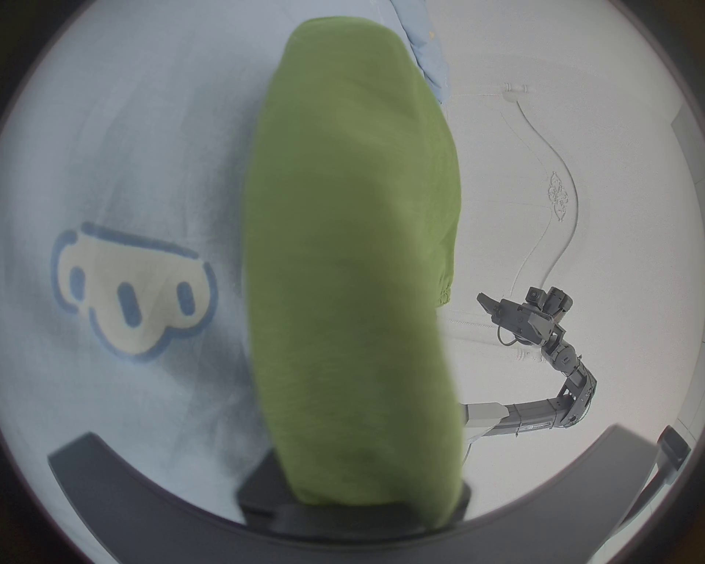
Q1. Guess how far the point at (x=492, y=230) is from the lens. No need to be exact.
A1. about 27 inches

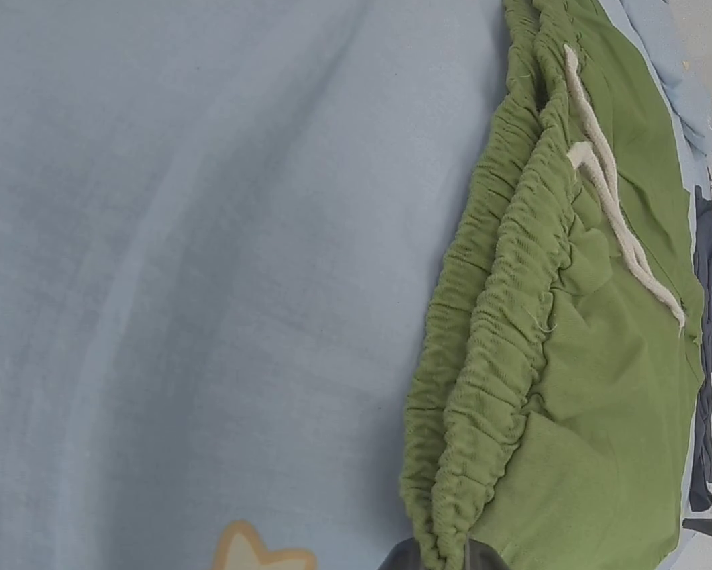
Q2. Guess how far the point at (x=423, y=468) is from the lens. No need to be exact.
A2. about 3 inches

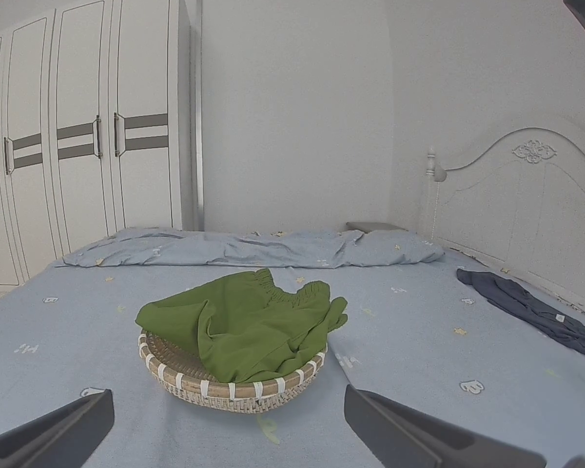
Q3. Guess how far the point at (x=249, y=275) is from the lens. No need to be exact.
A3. about 18 inches

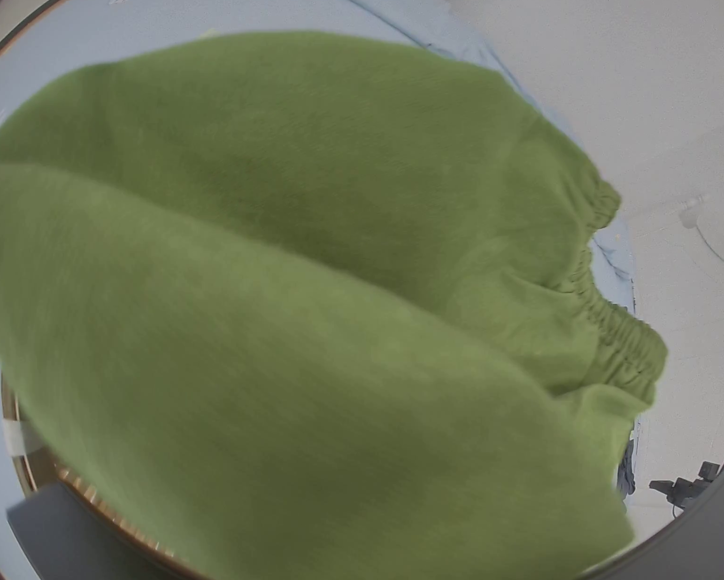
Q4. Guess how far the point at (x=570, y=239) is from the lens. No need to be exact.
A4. about 4 inches

